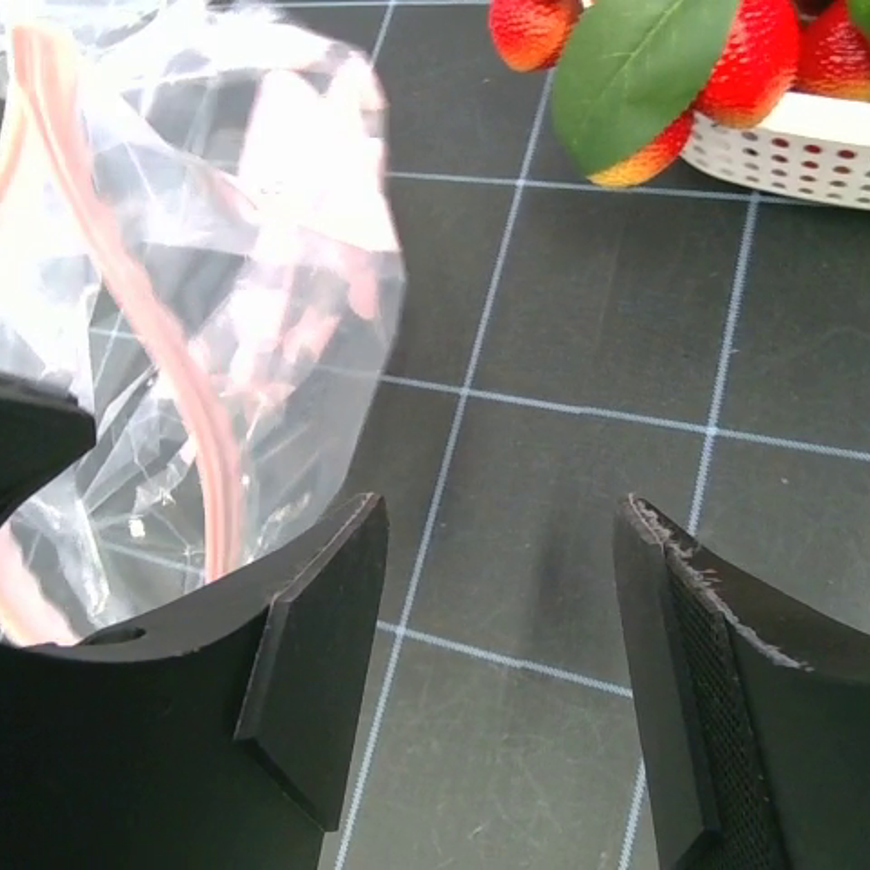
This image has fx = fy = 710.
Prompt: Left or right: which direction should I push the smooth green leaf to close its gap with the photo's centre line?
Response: left

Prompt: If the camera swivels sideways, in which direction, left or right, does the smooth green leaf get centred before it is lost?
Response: right

